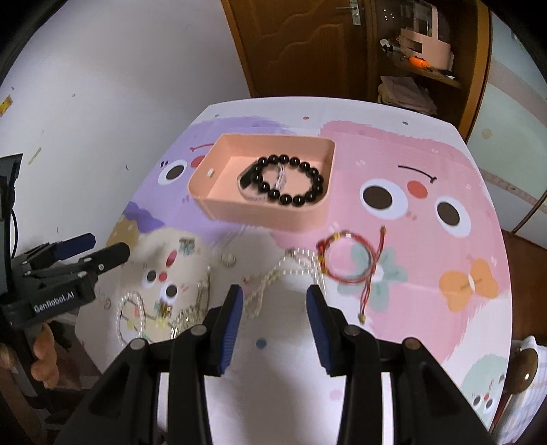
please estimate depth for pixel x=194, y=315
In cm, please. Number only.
21.2
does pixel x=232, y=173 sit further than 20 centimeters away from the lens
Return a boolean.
True
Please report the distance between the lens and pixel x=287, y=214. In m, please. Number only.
0.212
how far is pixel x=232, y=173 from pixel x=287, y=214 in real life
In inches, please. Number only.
5.9
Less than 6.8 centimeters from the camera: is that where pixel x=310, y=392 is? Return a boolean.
False
